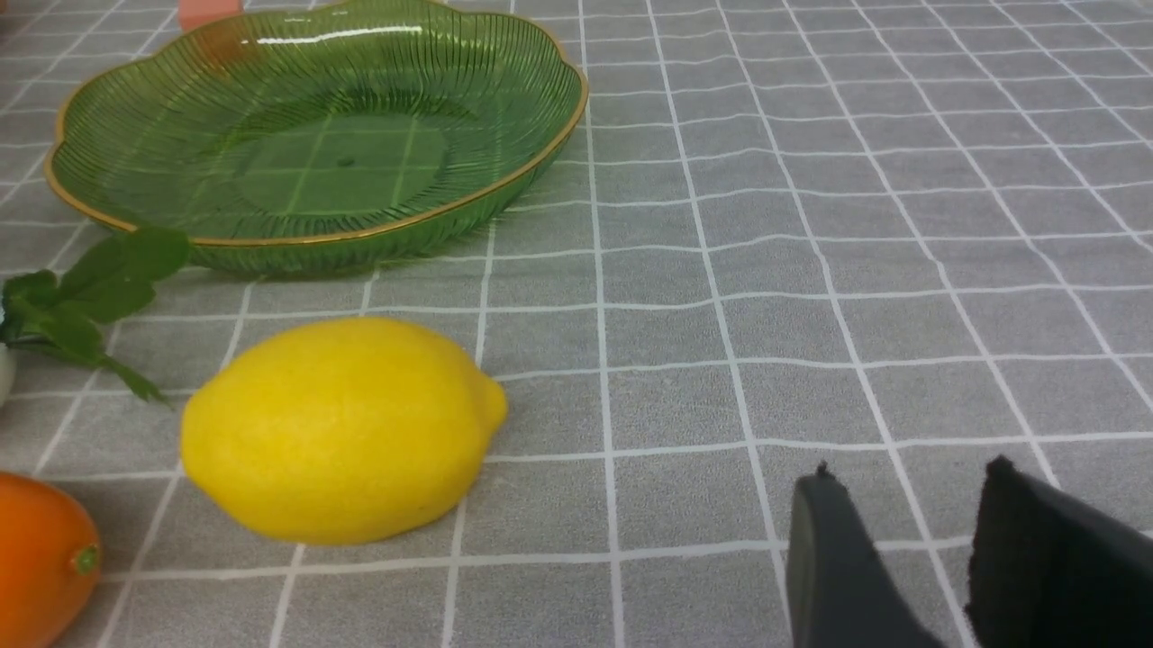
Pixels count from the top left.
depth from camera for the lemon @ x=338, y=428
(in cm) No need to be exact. 22
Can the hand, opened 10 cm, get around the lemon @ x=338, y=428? yes
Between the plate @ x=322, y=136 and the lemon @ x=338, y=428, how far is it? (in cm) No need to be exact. 27
